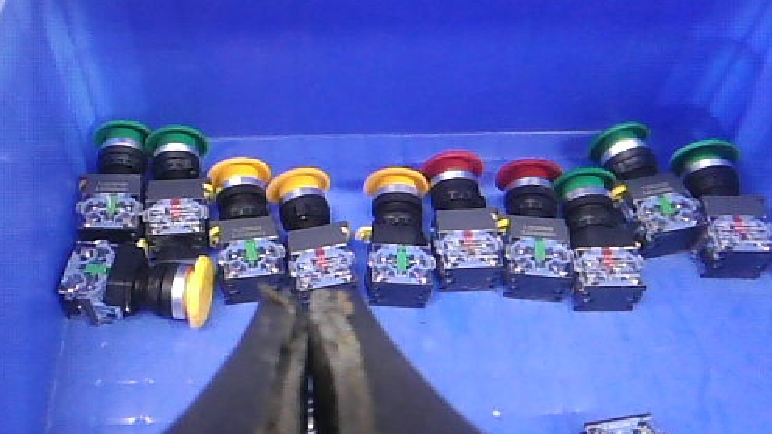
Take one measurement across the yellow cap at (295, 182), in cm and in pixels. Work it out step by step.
Actual size ≈ 3.6 cm
Edge pixels: (267, 189), (327, 175)
Apparent size = √((327 - 267)² + (189 - 175)²) = 62 px
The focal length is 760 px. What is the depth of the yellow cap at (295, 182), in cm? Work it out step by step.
Distance = focal length · actual size / apparent size = 760 · 3.6 / 62 = 44.1 cm
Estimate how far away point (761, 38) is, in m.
0.440
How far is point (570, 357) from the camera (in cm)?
40.9
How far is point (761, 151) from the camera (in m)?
0.445
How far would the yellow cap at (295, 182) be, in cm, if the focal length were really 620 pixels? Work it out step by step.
Distance = focal length · actual size / apparent size = 620 · 3.6 / 62 = 36.0 cm
